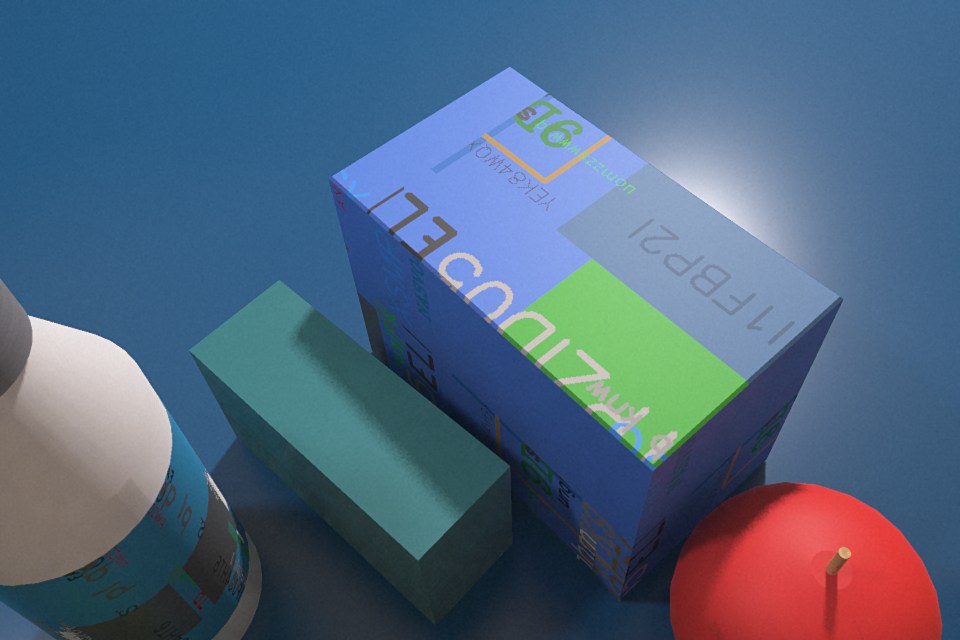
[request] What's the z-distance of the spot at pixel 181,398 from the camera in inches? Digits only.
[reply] 11.7
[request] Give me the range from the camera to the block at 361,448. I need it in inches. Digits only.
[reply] 9.0
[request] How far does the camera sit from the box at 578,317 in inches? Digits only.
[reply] 8.2
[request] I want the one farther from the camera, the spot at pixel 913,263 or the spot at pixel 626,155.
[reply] spot at pixel 913,263
